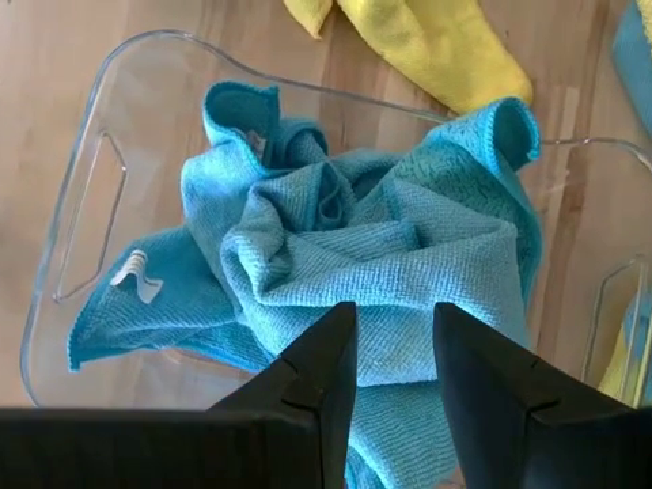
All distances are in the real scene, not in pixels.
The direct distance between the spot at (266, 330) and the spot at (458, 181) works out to 114 mm.
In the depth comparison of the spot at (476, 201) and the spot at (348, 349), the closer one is the spot at (348, 349).
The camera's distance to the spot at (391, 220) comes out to 205 mm.
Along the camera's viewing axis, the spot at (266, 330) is 204 mm out.
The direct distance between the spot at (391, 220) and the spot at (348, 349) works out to 130 mm.
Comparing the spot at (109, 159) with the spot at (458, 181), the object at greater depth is the spot at (109, 159).
